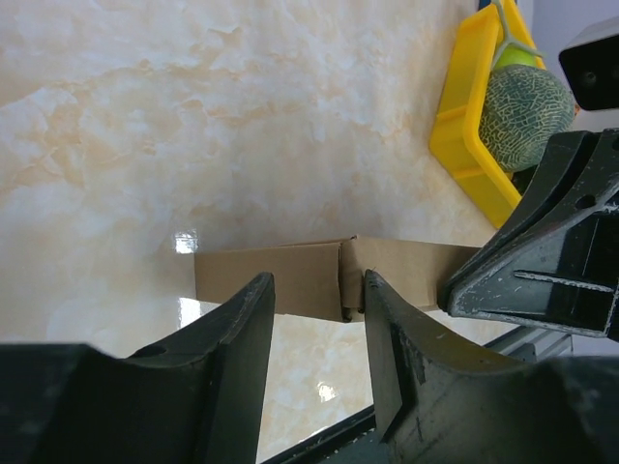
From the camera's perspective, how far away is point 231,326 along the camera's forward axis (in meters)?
0.090

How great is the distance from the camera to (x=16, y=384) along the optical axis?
0.106ft

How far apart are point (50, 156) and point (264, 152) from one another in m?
0.135

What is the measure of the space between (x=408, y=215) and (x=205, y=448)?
35.8 centimetres

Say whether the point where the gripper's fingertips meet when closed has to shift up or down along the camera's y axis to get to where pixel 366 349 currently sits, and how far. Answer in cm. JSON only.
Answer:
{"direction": "down", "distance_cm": 8.7}

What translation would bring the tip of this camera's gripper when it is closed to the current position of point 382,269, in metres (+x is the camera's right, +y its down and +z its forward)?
(0.027, -0.004, 0.007)

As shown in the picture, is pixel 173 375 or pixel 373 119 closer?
pixel 173 375

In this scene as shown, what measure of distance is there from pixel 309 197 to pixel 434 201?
19.3 cm

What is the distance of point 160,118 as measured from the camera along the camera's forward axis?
23.3 cm

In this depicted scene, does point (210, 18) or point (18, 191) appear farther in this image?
point (210, 18)

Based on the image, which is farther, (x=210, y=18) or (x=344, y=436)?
(x=344, y=436)

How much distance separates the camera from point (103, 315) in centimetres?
20.5

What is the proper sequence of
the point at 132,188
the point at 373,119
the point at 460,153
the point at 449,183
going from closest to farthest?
the point at 132,188 → the point at 373,119 → the point at 460,153 → the point at 449,183

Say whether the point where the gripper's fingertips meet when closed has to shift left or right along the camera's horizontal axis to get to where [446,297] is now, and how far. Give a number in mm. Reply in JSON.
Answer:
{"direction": "right", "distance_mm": 61}

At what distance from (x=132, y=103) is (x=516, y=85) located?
0.366 meters

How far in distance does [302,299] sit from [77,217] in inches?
5.21

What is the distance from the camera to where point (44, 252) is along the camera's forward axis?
189mm

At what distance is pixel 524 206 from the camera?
0.645 ft

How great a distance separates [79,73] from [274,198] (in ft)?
0.465

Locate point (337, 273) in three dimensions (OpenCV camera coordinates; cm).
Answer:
(0.9, 1.6, 14.7)

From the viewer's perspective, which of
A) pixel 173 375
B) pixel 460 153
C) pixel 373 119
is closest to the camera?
pixel 173 375

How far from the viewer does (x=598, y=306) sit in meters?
0.182

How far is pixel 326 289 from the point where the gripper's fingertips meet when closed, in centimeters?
0.5

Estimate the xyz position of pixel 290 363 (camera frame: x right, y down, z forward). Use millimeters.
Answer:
(-18, 100, 287)

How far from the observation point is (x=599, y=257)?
184 mm

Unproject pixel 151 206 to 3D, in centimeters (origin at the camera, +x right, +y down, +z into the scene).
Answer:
(-9.8, -1.6, 22.6)

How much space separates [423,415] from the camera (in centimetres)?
6.2
